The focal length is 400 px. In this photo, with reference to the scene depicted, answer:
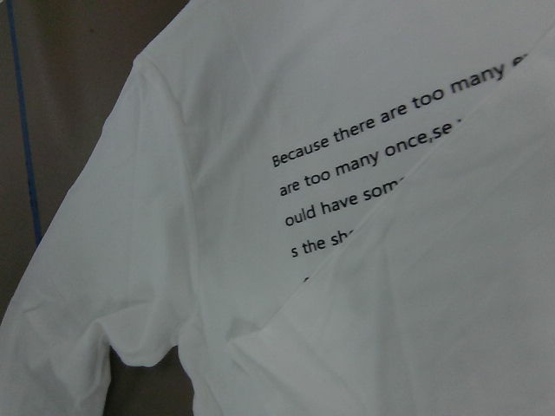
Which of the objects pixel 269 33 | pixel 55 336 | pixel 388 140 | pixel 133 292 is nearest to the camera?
pixel 388 140

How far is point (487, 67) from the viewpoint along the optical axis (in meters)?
0.242

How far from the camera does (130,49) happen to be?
0.378 metres

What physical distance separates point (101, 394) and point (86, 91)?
28.8cm

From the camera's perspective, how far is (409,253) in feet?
0.822

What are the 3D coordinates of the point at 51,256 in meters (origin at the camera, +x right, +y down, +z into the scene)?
(-0.227, 0.050, 0.400)

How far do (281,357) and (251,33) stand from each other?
0.250m

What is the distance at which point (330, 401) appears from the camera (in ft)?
0.883

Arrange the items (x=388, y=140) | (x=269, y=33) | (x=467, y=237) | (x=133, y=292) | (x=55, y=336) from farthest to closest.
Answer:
(x=55, y=336), (x=133, y=292), (x=269, y=33), (x=388, y=140), (x=467, y=237)

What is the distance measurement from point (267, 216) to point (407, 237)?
102 mm

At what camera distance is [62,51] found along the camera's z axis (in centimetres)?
42.3

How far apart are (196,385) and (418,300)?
18.5 cm

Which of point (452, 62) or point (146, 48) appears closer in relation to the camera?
point (452, 62)

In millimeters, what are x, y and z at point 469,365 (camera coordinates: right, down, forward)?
(111, 92, 233)

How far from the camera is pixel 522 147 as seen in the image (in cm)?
23.0

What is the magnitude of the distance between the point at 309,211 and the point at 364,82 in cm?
9.6

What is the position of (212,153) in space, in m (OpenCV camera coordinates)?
(-0.054, -0.043, 0.327)

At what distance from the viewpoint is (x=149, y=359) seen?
32.2 cm

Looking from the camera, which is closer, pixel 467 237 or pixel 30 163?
pixel 467 237

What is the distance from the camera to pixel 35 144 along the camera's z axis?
430 mm

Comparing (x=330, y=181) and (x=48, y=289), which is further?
(x=48, y=289)

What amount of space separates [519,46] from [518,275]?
13.4 cm

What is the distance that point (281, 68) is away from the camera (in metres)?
0.305
